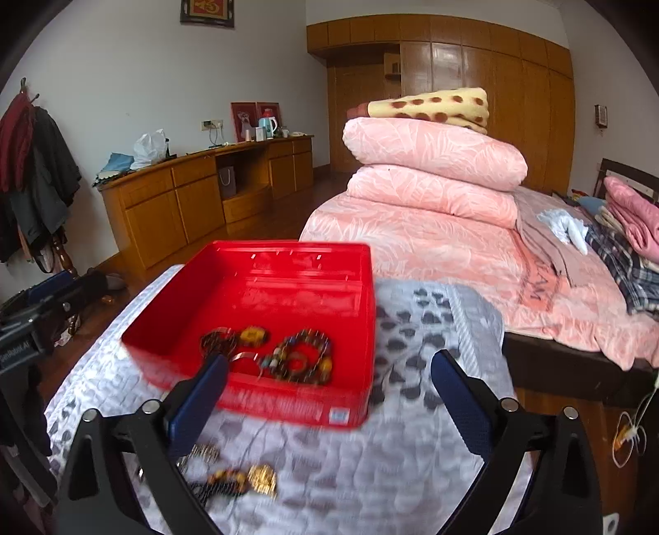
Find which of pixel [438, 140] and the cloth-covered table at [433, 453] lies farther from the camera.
pixel [438, 140]

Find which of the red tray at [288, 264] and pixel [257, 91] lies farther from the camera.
pixel [257, 91]

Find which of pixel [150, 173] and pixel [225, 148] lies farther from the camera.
pixel [225, 148]

